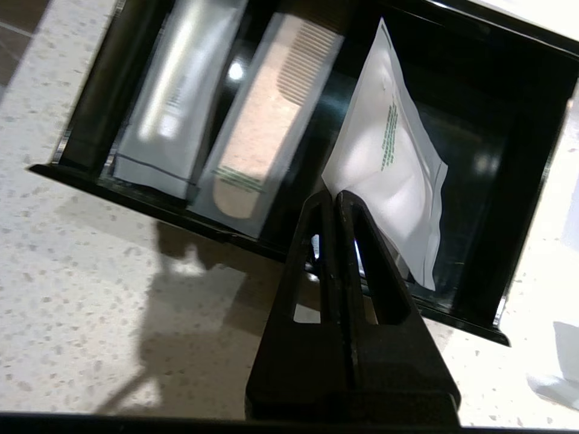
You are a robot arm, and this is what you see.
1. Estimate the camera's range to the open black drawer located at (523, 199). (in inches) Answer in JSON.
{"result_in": 6.9}
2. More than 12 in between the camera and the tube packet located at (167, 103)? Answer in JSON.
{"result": false}
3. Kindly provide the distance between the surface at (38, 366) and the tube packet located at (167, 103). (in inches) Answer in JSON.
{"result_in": 5.8}
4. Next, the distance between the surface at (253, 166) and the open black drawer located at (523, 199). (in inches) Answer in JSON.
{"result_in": 5.1}
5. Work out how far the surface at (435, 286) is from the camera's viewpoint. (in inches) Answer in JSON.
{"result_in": 7.8}
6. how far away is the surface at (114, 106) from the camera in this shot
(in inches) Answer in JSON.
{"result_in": 7.8}
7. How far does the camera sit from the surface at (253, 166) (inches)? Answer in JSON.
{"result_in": 8.0}
